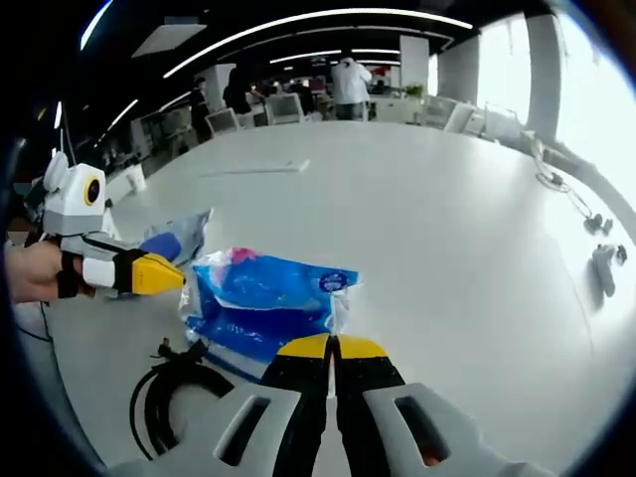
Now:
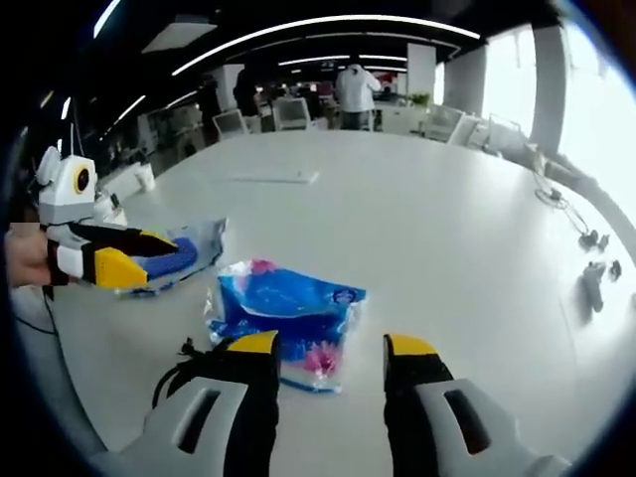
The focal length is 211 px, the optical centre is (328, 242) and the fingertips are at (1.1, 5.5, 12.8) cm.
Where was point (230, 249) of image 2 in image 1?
[211, 239]
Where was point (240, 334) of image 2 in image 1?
[219, 330]
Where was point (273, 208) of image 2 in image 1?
[260, 196]
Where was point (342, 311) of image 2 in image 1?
[327, 302]
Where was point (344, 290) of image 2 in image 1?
[333, 274]
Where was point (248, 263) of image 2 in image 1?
[228, 252]
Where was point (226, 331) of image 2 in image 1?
[204, 328]
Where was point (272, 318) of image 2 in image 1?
[247, 310]
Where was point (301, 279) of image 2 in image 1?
[285, 265]
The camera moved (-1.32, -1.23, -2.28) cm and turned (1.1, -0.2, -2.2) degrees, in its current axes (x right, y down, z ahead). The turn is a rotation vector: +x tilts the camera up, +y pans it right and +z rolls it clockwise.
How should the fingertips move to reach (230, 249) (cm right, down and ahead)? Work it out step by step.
Same point in image 1: (211, 239)
Lens distortion: too large to triangulate
Depth by eye ≈ 27.1 cm
Right of the camera ≈ -13.7 cm
Down from the camera ≈ 0.9 cm
Offset = (right, down, depth) − fingertips = (-13.7, 0.9, 27.1) − (1.1, 5.5, 12.8) = (-14.8, -4.6, 14.3) cm
Would the fingertips close on that exact spot? no
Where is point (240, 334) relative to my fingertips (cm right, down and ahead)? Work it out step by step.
Same point in image 1: (219, 330)
Lens distortion: too large to triangulate
Depth by eye ≈ 16.4 cm
Right of the camera ≈ -7.8 cm
Down from the camera ≈ 8.2 cm
Offset = (right, down, depth) − fingertips = (-7.8, 8.2, 16.4) − (1.1, 5.5, 12.8) = (-8.9, 2.7, 3.6) cm
Would the fingertips close on that exact spot? no
